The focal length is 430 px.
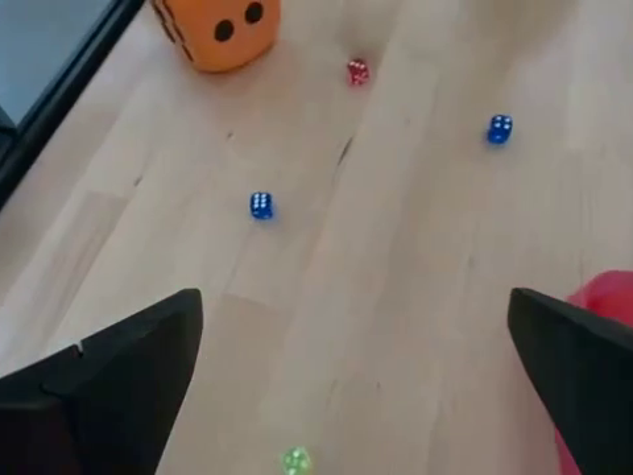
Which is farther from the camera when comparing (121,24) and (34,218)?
(121,24)

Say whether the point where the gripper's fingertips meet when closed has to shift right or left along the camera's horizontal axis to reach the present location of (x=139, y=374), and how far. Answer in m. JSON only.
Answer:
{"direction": "left", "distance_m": 0.044}

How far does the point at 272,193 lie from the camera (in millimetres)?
299

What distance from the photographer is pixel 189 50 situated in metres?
0.33

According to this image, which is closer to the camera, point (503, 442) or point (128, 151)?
point (503, 442)

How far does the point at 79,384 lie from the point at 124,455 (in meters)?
0.02

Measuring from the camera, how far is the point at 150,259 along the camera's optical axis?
28.5 centimetres

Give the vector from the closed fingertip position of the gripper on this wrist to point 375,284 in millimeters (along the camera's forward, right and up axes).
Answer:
(155, 24, -11)

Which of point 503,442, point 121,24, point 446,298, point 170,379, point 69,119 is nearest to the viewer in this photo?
point 170,379

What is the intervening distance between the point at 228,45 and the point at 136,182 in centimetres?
12.6

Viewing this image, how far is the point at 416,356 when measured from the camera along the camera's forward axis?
0.24m

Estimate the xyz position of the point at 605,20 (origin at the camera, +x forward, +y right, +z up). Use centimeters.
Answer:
(34.5, 23.7, 17.8)

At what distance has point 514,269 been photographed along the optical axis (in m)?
0.26

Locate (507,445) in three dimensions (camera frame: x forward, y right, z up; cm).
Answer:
(22.2, 9.9, -10.8)

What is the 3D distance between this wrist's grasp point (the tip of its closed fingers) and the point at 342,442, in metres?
0.15

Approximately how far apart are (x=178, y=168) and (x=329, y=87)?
13.1cm

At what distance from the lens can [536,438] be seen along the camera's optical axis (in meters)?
0.22

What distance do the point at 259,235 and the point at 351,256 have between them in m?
0.06

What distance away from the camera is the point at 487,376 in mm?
237

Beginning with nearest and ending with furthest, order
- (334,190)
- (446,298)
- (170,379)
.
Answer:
(170,379)
(446,298)
(334,190)

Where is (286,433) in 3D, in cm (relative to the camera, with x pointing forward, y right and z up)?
(23.3, -1.6, -10.6)

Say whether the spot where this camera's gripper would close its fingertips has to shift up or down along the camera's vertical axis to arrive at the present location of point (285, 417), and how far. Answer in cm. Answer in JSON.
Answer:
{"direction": "down", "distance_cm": 8.1}

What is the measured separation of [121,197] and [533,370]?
0.29 meters

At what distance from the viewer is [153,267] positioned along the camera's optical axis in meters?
0.28

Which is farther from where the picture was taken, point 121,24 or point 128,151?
point 121,24

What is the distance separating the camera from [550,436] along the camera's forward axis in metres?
0.22

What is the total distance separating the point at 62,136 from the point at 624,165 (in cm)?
41.2
